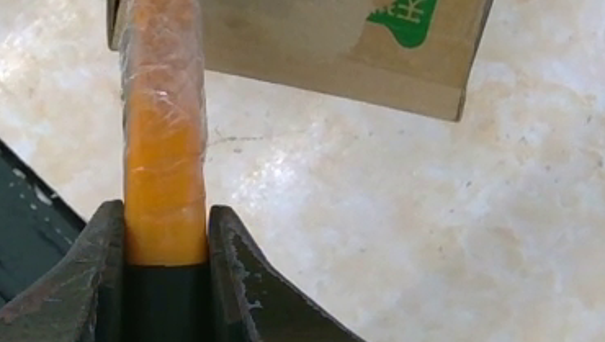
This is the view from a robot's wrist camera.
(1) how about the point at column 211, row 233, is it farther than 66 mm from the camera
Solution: yes
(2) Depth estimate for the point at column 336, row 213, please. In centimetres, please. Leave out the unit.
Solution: 43.4
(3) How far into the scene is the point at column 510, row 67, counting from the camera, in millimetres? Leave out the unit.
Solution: 432
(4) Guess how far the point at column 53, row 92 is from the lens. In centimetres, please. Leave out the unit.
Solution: 38.2
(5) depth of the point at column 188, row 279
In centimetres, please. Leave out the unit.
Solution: 11.7
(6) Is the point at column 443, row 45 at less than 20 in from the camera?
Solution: yes
